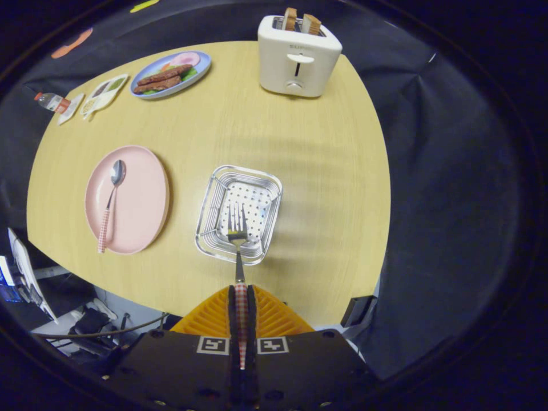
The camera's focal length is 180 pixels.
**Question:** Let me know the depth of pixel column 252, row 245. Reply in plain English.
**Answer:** Measured from the camera, pixel column 252, row 245 is 25.4cm away.

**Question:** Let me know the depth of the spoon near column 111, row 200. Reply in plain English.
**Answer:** Measured from the camera, the spoon near column 111, row 200 is 24.5cm away.

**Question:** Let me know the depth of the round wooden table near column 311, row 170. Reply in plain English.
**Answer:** Measured from the camera, the round wooden table near column 311, row 170 is 28.8cm away.

